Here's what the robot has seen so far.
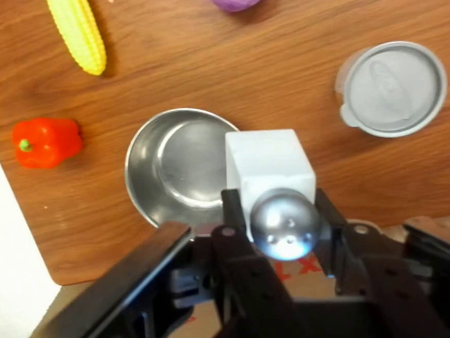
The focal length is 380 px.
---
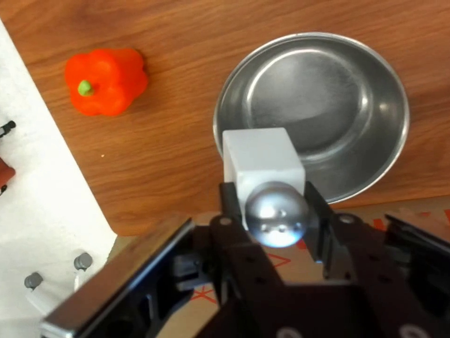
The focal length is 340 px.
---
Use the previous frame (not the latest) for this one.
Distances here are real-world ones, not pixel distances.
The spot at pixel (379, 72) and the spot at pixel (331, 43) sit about 6.3 cm from each other.
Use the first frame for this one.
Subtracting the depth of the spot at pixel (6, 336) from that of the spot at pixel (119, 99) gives -113.3 cm.
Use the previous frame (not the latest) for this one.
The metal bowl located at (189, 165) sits 36.9 cm from the camera.
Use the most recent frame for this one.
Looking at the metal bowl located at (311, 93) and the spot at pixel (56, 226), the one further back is the spot at pixel (56, 226).
